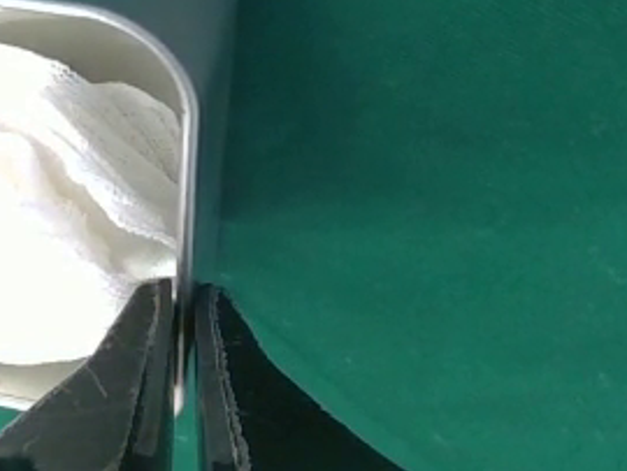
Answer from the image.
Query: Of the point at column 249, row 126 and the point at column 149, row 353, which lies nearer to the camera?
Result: Checking the point at column 249, row 126 against the point at column 149, row 353, the one with less depth is the point at column 149, row 353.
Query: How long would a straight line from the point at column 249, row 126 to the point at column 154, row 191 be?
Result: distance from the point at column 249, row 126 to the point at column 154, row 191 is roughly 2.3cm
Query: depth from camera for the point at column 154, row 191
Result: The distance from the camera to the point at column 154, row 191 is 13.2cm.
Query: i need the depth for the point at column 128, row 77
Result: Measured from the camera, the point at column 128, row 77 is 13.1cm away.
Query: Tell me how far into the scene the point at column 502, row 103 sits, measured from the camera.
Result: Looking through the camera, the point at column 502, row 103 is about 14.0cm away.
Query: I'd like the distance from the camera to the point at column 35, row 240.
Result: From where the picture was taken, the point at column 35, row 240 is about 13.4cm away.
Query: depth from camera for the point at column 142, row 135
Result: From the viewpoint of this photo, the point at column 142, row 135 is 12.9cm away.
